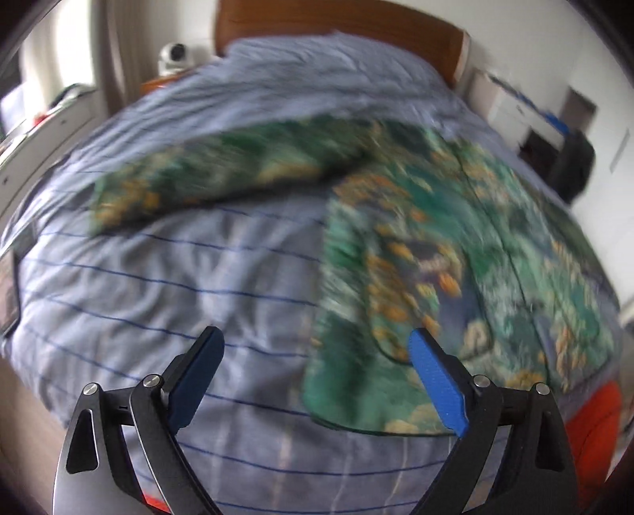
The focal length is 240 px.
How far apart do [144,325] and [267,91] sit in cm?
70.2

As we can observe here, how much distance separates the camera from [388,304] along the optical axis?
208mm

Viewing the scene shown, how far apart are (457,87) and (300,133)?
6.722ft

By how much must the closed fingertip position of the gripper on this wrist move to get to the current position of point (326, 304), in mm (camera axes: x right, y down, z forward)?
(10, 1, 72)

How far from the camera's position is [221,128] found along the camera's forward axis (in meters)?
0.397

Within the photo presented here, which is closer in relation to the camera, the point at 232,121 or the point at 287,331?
the point at 287,331

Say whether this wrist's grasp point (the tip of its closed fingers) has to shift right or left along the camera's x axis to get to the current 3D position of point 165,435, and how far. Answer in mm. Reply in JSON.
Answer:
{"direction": "left", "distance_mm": 39}

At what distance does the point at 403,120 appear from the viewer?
1.948ft

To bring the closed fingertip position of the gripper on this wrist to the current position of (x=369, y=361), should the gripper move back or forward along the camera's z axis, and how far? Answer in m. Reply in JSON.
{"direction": "forward", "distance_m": 0.043}

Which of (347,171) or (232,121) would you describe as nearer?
(347,171)

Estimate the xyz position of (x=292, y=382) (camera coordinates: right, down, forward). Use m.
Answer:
(-0.018, 0.098, 0.181)

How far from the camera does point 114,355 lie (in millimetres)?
162

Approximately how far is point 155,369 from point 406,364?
0.213 m

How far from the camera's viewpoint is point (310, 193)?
31.3 cm

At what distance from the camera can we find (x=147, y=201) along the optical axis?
0.250 m

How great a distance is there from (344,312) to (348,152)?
232 millimetres

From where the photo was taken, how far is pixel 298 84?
0.684 meters

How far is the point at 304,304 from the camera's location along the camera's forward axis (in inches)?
8.86

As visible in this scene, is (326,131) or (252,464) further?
(326,131)

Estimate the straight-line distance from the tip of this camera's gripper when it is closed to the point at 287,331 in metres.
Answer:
0.085

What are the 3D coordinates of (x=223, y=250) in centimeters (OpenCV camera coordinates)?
(-9.8, -1.3, 24.9)

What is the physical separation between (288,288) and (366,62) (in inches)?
56.32

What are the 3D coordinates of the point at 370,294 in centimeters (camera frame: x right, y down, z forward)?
(4.9, 2.9, 21.1)

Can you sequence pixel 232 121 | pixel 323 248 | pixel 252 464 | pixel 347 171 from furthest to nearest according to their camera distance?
1. pixel 232 121
2. pixel 347 171
3. pixel 323 248
4. pixel 252 464

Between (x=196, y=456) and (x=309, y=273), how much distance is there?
20.3cm

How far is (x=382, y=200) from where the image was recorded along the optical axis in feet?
0.951

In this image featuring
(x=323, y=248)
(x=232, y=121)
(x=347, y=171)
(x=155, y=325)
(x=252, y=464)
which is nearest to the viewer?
(x=252, y=464)
